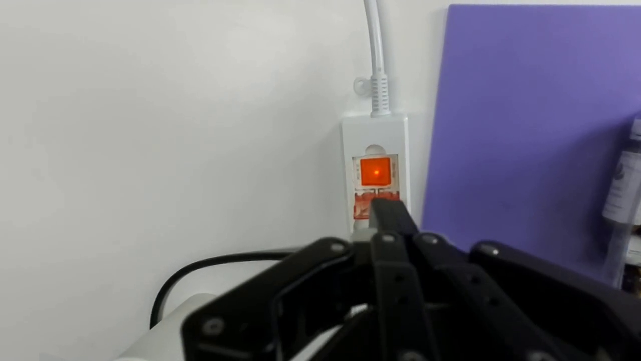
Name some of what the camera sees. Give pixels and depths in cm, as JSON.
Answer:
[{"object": "purple mat", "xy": [516, 135], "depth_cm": 28.4}]

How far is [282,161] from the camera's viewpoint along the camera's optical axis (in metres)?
0.315

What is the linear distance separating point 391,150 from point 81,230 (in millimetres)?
311

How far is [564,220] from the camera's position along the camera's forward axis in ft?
0.967

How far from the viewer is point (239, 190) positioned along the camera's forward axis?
0.327m

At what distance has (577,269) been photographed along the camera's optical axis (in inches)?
11.90

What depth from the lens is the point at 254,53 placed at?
0.295 m

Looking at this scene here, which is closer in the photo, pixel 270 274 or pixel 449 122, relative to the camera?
pixel 270 274

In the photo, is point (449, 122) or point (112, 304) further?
point (112, 304)

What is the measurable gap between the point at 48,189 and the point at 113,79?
13.2cm

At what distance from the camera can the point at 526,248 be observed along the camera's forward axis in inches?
12.01

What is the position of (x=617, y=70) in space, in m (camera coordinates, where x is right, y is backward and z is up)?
(0.210, -0.262, 0.080)

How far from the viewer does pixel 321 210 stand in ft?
1.055

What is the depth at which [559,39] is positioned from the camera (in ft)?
0.861

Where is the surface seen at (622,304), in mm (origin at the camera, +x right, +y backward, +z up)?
(78, -96, -32)

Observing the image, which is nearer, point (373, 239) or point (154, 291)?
point (373, 239)

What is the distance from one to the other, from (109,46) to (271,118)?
0.150 m

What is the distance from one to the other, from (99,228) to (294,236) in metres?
0.193
